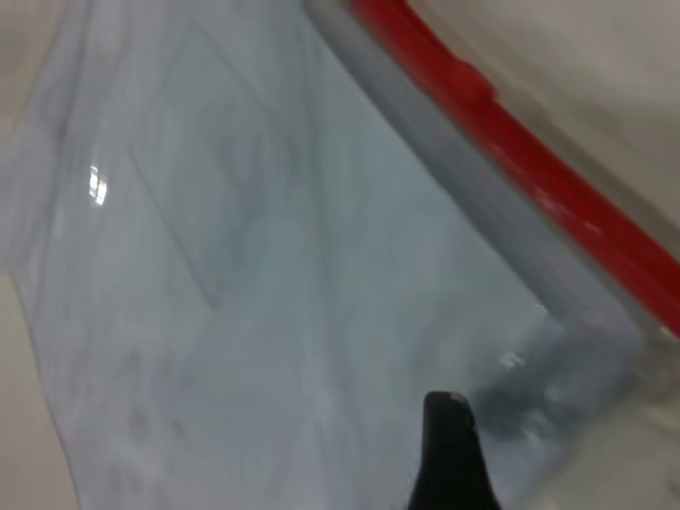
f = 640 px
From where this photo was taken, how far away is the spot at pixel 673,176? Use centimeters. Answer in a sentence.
The spot at pixel 673,176 sits 13.8 cm from the camera.
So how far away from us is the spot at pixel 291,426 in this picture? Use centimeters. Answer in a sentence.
The spot at pixel 291,426 has a depth from the camera of 20.5 cm.
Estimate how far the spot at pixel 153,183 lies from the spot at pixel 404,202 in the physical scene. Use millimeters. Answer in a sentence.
The distance of the spot at pixel 404,202 from the spot at pixel 153,183 is about 136 mm.
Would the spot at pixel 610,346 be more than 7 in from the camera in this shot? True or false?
False
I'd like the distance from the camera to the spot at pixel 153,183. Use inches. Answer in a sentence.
The spot at pixel 153,183 lies at roughly 10.9 in from the camera.
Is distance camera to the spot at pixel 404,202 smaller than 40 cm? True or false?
True
